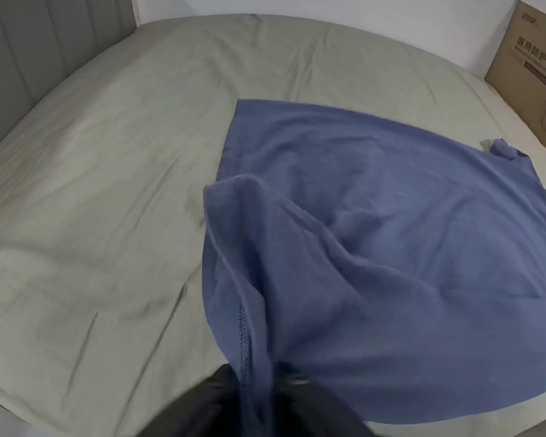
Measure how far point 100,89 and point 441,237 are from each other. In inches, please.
22.4in
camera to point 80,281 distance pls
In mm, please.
169mm
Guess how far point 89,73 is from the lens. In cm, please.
44.7cm
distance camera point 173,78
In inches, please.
15.3in
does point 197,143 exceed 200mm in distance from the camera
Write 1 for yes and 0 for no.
1
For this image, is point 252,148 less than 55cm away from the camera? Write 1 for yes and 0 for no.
1
